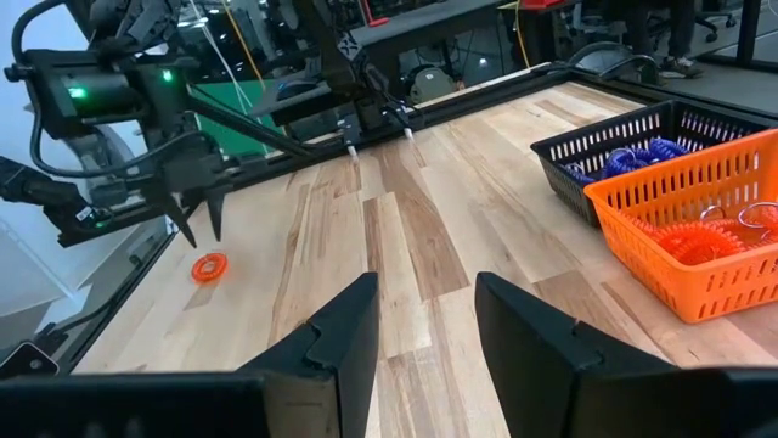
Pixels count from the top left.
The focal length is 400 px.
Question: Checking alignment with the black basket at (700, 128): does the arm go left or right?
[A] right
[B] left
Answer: A

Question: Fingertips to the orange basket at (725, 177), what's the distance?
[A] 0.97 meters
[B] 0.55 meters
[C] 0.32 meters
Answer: C

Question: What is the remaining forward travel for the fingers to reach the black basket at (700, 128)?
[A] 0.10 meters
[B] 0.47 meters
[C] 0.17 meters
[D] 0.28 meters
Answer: D

